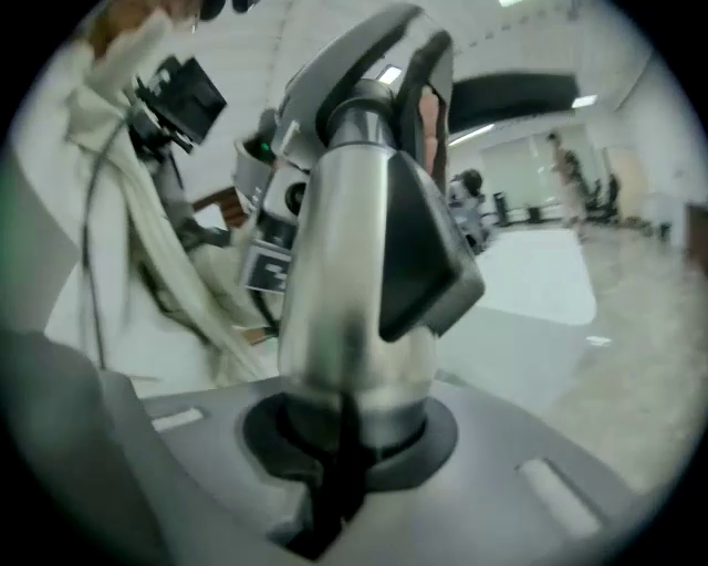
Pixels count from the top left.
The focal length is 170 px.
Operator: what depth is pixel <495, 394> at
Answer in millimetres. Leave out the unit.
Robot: 604
